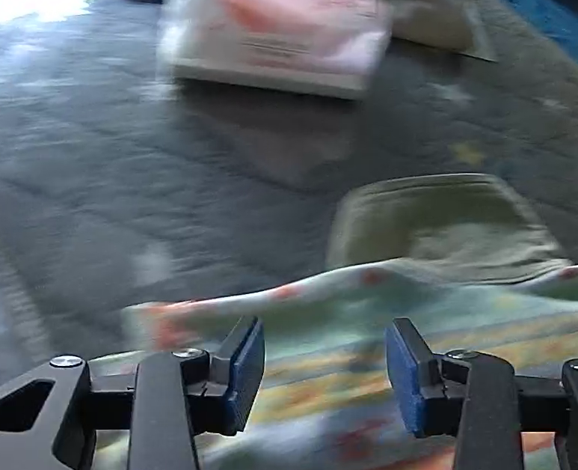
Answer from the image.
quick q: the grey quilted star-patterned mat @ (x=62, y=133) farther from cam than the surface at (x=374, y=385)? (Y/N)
Y.
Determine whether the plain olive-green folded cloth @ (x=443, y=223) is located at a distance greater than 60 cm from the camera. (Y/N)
N.
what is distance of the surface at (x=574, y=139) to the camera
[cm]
Roughly 35.9 cm from the viewpoint.
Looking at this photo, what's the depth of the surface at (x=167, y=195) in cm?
26.6 cm or so.
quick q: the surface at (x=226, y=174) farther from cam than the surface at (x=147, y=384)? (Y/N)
Y.
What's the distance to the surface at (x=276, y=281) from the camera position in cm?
Depth: 24.7 cm.
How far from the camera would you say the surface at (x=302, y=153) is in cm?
Looks like 29.9 cm.
